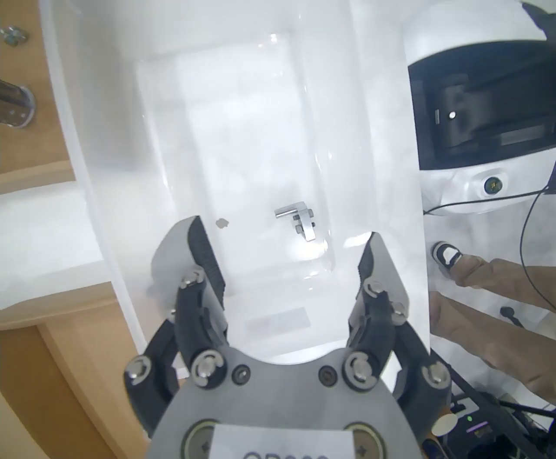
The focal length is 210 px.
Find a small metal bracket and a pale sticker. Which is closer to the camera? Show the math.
Small metal bracket: pixel (305, 219), depth ≈ 23.1 cm
Pale sticker: pixel (278, 320), depth ≈ 26.0 cm
Comparison: 23.1 < 26.0
Answer: small metal bracket
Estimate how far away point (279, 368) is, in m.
0.061
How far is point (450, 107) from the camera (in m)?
0.549
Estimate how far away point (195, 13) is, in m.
0.195
